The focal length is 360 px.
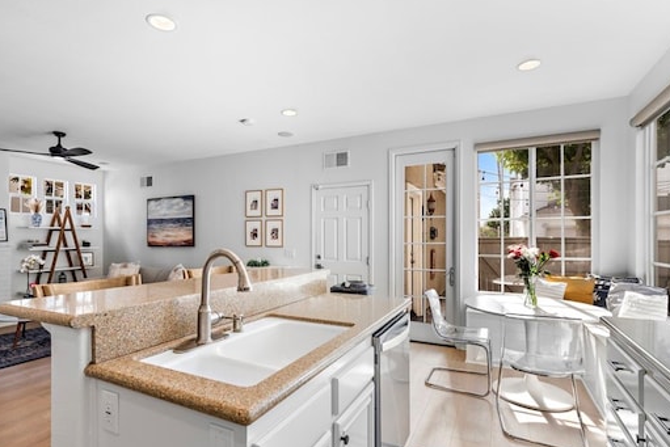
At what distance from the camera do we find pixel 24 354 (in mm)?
3624

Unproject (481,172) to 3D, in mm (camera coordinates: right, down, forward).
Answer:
(1602, -552, 4102)

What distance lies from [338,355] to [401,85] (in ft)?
8.48

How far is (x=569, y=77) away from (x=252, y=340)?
322cm

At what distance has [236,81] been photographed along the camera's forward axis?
306 centimetres

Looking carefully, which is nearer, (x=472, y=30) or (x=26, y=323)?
(x=472, y=30)

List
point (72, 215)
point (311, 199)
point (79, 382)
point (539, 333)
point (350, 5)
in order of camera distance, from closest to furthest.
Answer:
point (79, 382) < point (350, 5) < point (539, 333) < point (311, 199) < point (72, 215)

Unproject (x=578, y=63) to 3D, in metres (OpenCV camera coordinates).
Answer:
(1.81, -1.19, 2.86)

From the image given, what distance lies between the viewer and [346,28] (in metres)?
2.31

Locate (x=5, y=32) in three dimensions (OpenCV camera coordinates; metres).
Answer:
(-2.05, -1.19, 2.23)

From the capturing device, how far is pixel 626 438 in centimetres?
142

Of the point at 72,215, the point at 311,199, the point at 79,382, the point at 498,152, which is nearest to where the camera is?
the point at 79,382

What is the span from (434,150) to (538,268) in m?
1.91

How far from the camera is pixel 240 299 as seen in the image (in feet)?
5.77

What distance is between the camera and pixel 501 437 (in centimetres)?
230

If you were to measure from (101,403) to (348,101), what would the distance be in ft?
10.2

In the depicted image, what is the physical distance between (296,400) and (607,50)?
3114 mm

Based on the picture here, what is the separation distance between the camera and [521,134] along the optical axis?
388cm

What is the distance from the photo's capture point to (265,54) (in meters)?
2.61

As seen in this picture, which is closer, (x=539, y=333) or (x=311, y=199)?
(x=539, y=333)

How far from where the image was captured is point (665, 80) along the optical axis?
2.77m

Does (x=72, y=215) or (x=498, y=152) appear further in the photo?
(x=72, y=215)

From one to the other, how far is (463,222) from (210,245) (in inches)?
150
